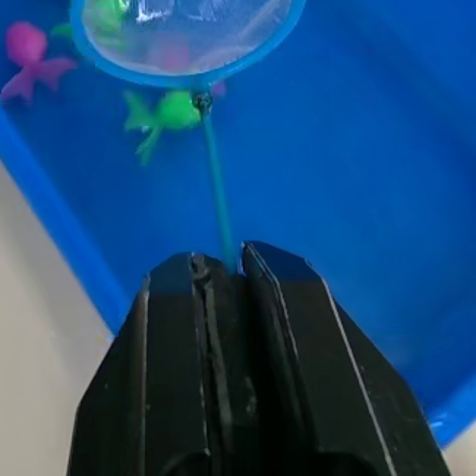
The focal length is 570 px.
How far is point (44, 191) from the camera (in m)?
0.176
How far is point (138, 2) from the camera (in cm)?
18.6
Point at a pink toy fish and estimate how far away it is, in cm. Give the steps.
Position in the image: (28, 43)
Edges: (14, 62), (75, 68)
Size in pixels = √((75 - 14)² + (68 - 62)²) = 61 px
Real size ≈ 2.6 cm
Distance from the camera = focal length · real size / size in pixels = 570 · 2.6 / 61 = 24.3 cm
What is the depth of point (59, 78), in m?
0.245
